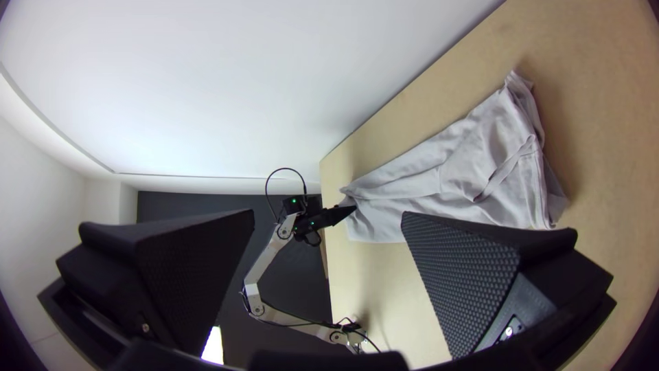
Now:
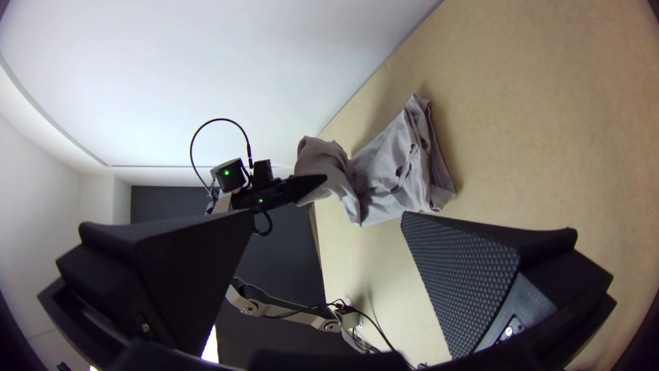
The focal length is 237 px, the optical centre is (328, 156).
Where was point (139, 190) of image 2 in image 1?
[146, 195]
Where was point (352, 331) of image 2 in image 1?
[357, 346]
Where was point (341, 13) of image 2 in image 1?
[360, 40]
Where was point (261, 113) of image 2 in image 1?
[272, 131]
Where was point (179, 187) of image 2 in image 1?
[186, 193]
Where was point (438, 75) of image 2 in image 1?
[457, 111]
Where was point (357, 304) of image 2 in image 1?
[363, 320]
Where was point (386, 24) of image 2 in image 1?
[406, 51]
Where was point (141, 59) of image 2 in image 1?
[148, 79]
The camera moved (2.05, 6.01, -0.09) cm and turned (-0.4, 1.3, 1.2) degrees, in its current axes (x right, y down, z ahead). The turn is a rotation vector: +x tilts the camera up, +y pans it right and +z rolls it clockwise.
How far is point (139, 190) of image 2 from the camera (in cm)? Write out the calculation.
Same point in image 1: (146, 195)
Lens distortion: too large to triangulate
Depth ≈ 143.3 cm
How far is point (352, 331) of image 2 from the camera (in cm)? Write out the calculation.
Same point in image 1: (357, 346)
Lens distortion: too large to triangulate
Depth ≈ 65.0 cm
